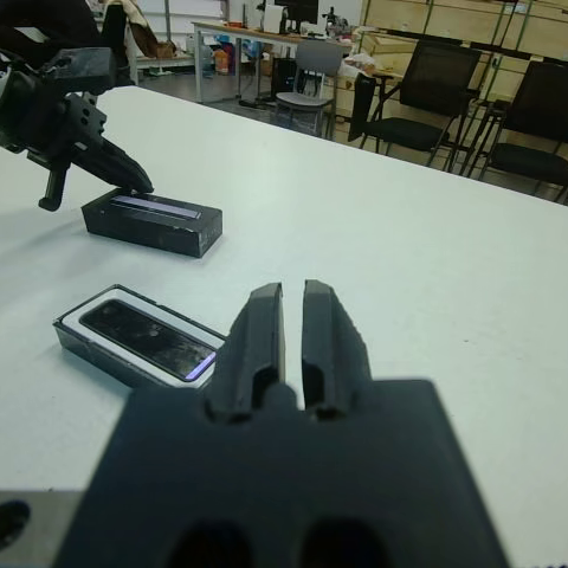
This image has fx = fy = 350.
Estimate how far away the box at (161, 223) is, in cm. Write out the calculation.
True size ≈ 12.6 cm
Opposite edges: (84, 206), (219, 236)
Size in pixels = √((219 − 84)² + (236 − 206)²) = 138 px
Depth = focal length × true size ÷ size in pixels = 350 × 12.6 ÷ 138 = 32.0 cm
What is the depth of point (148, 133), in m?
0.581
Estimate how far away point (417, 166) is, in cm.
59.4
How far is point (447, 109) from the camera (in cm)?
231.6
